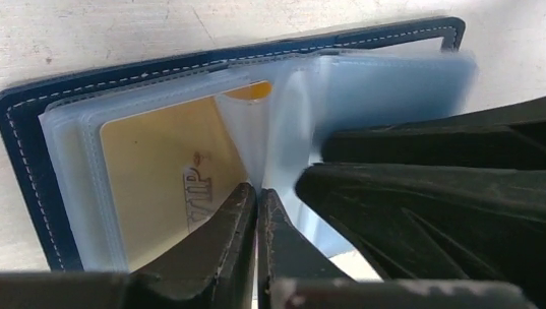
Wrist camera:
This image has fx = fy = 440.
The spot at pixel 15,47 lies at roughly 10.8 cm from the camera.
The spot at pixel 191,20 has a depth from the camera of 12.4 cm.
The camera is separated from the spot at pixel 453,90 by 17.3 cm.
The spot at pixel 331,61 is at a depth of 14.5 cm.
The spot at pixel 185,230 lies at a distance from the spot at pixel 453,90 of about 11.6 cm.
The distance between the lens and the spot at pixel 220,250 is 8.9 cm.
